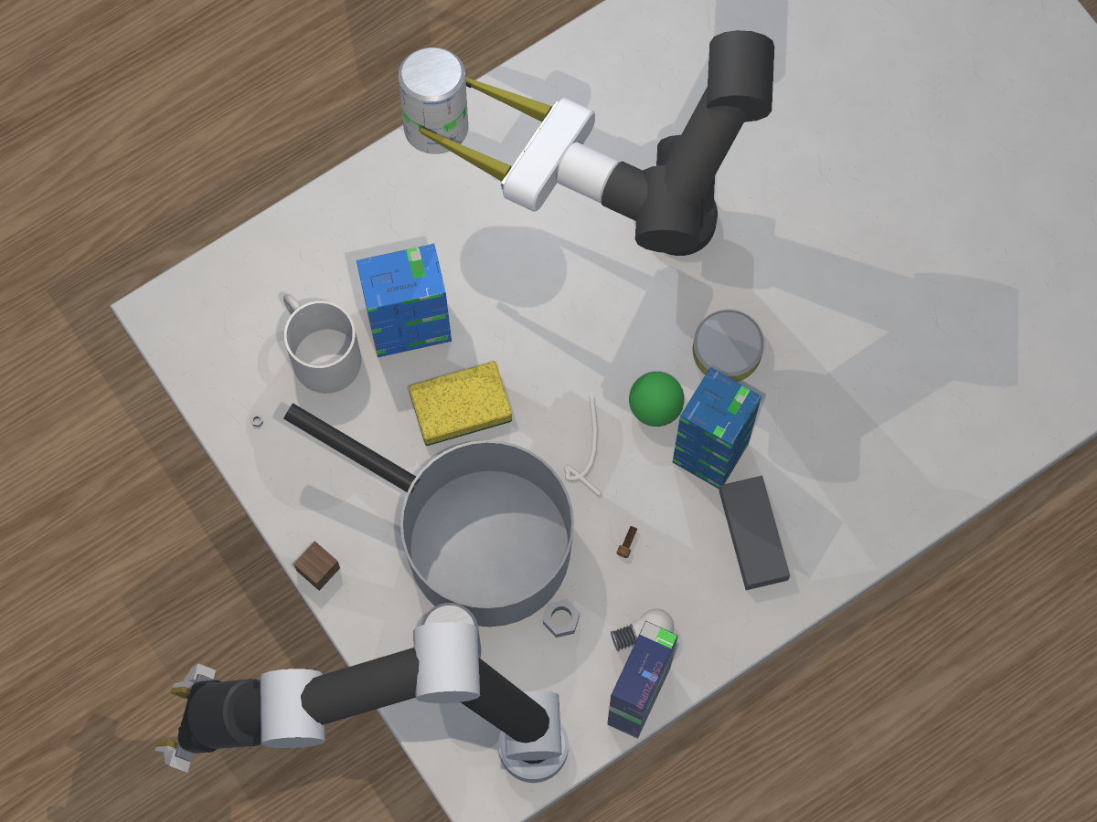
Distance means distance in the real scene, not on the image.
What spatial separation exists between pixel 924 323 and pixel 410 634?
0.736 metres

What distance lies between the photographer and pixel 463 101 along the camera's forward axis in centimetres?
274.6

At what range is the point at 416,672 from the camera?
234.6 cm

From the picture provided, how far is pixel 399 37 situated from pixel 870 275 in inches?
46.53

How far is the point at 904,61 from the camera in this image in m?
3.130

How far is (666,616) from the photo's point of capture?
9.460ft

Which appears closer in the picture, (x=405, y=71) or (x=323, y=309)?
(x=405, y=71)

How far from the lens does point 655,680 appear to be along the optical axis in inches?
106.53

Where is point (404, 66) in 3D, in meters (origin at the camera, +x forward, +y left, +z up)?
(2.727, 0.159, 0.382)

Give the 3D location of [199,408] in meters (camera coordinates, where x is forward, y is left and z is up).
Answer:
(2.996, 0.424, 0.003)

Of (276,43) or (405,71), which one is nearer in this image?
(405,71)

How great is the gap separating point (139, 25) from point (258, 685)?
1774 millimetres

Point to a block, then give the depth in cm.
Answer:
(316, 565), 290.0 cm

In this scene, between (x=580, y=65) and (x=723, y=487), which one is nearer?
(x=723, y=487)

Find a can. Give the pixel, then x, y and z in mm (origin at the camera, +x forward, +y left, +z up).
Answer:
[729, 344], at (2982, -219, 80)

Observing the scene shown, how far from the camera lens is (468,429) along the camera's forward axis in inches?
116.82

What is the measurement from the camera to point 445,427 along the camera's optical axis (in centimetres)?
295.6

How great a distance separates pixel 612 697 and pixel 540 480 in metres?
0.332

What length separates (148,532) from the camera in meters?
3.703
